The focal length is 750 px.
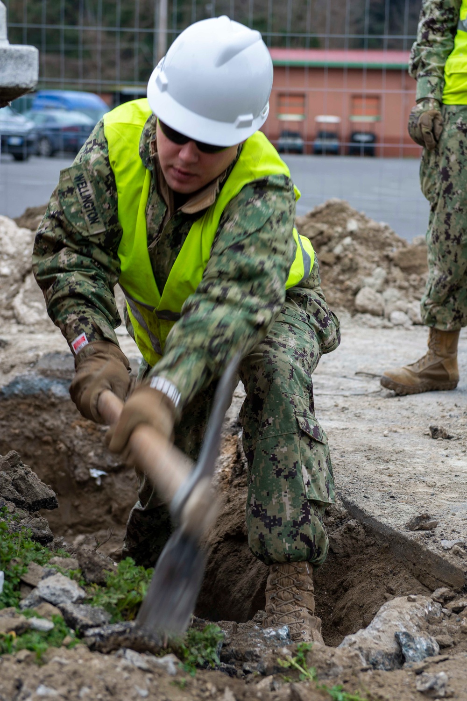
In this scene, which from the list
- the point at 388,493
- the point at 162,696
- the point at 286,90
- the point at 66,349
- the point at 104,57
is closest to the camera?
the point at 162,696

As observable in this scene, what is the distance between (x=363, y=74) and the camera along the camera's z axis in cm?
779

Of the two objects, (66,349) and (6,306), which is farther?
(6,306)

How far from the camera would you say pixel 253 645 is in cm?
209

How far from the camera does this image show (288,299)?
8.76ft

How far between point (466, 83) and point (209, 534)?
101 inches

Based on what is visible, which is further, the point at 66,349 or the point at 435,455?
the point at 66,349

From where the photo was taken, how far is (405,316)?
6.07 meters

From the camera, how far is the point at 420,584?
2467 millimetres

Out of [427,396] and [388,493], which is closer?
[388,493]

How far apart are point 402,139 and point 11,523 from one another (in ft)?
21.9

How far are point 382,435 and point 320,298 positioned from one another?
1.03 meters

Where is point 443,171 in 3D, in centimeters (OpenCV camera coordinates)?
(108, -92, 384)

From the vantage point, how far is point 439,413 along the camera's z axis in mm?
3826

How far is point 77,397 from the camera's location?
6.93 ft

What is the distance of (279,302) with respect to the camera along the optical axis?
2064 millimetres

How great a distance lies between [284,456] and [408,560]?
0.66 m

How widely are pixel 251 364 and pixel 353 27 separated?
788cm

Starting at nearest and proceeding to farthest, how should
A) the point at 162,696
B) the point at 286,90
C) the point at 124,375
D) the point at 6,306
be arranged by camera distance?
the point at 162,696, the point at 124,375, the point at 6,306, the point at 286,90

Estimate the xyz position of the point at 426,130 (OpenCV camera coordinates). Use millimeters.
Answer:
(987, -1126, 3826)

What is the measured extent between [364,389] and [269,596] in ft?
7.28

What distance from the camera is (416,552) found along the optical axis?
2.52 m

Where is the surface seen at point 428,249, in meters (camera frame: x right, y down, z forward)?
(1.05, -0.54, 4.02)
